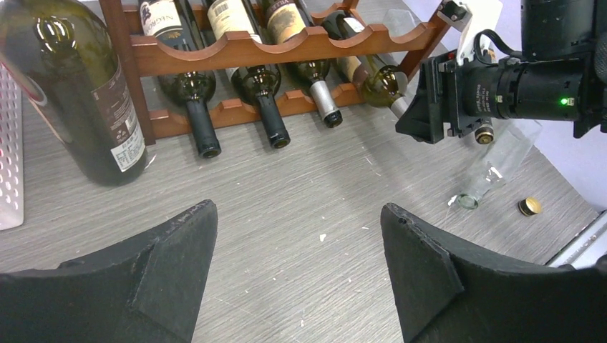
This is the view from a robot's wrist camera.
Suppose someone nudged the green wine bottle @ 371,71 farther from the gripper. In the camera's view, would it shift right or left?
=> right
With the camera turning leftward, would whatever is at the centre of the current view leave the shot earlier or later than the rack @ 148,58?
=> earlier
